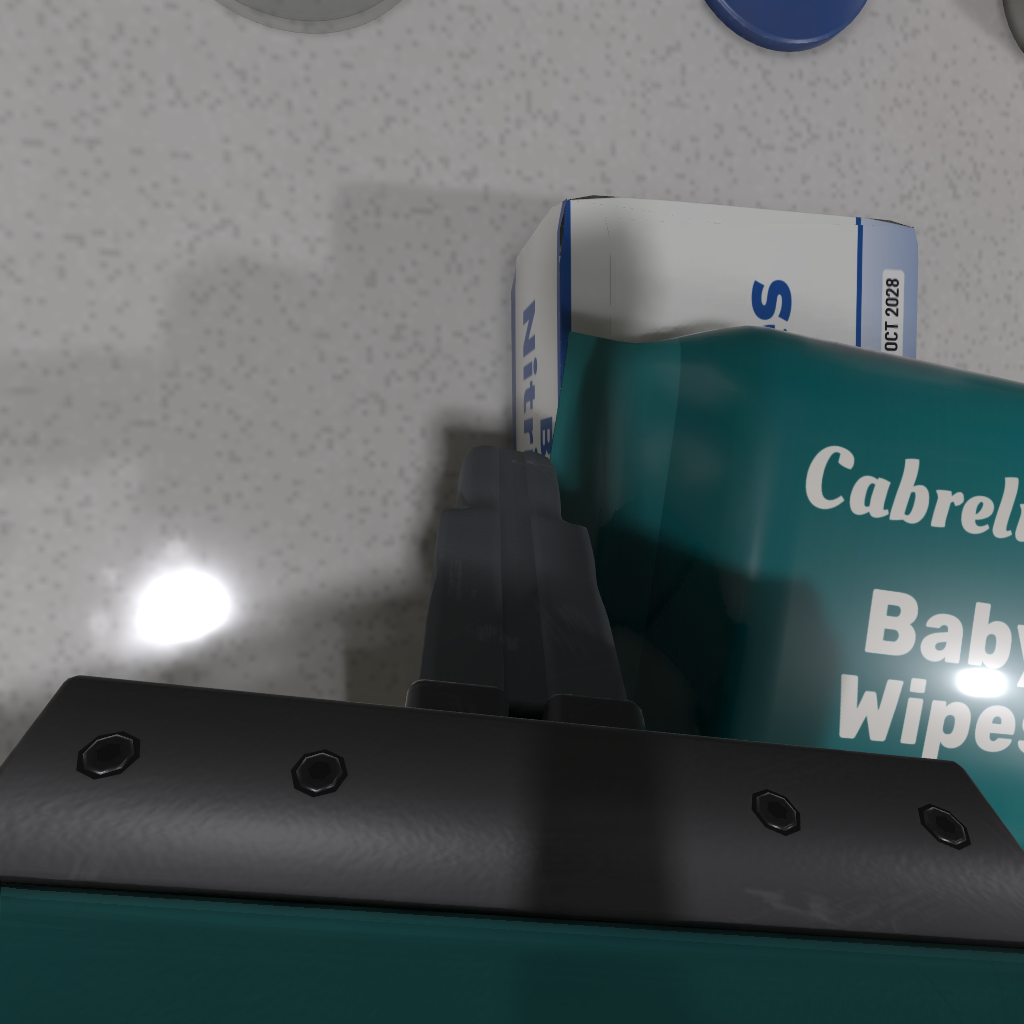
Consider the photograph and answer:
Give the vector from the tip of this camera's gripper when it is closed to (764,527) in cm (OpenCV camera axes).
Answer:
(5.1, 0.5, -2.9)

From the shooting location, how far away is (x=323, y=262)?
232 millimetres

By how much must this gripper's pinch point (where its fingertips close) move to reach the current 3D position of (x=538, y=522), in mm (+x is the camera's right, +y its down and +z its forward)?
(7, 4, -34)

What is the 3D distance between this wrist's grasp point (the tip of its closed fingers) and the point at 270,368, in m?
0.122

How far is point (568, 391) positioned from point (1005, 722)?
0.115 meters

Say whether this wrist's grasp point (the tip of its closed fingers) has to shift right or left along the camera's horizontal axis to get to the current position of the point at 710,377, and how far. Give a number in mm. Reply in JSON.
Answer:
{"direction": "right", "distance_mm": 44}

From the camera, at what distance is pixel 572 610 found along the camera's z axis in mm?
99

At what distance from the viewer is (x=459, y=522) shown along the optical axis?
0.377ft

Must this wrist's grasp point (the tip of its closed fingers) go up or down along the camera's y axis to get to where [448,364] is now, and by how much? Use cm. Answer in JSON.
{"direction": "up", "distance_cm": 5.3}

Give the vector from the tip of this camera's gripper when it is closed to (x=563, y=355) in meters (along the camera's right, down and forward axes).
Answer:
(0.017, -0.042, 0.032)

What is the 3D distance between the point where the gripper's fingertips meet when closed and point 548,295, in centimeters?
7.5

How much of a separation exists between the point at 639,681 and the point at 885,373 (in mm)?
81

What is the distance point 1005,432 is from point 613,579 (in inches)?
3.43

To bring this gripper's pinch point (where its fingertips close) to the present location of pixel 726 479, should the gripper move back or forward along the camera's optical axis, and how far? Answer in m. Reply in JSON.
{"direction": "back", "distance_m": 0.024}

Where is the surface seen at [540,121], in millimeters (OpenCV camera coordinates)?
(11, -147, 245)

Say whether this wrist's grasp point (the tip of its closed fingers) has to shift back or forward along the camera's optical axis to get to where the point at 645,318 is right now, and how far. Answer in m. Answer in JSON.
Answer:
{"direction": "forward", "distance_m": 0.036}

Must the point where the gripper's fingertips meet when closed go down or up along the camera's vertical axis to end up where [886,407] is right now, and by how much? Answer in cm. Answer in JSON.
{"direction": "up", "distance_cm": 1.9}

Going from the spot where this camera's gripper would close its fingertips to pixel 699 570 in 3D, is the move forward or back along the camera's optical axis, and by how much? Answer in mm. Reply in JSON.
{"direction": "back", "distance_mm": 22}

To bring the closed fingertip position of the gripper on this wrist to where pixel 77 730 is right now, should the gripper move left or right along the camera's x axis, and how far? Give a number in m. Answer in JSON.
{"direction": "left", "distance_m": 0.036}

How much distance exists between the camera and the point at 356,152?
23.2cm
